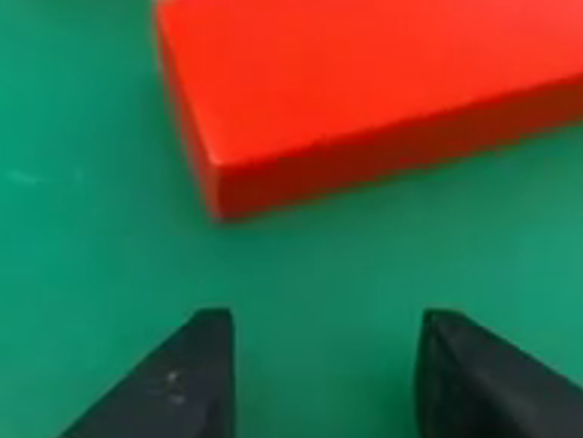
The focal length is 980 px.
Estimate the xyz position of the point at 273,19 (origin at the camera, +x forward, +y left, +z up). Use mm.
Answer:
(117, 2, 24)

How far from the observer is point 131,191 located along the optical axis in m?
0.119

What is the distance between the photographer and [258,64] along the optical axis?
11.5 cm

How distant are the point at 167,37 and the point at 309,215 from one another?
0.028 m

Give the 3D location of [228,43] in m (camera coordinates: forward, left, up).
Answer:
(0.115, 0.008, 0.021)

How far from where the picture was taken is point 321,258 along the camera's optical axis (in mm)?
119

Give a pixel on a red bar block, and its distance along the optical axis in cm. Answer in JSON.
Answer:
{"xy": [472, 28], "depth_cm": 12.0}

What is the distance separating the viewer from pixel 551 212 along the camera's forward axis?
0.126 m

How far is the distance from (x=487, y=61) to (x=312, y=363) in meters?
0.042

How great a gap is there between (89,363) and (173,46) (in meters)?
0.038

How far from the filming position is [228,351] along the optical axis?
3.78 inches

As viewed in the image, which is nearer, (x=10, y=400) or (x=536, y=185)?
(x=10, y=400)

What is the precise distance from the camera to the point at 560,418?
8.0 centimetres

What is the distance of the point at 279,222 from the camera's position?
0.120m

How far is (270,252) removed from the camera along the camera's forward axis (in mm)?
118

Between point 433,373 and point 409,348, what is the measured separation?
1.5 centimetres
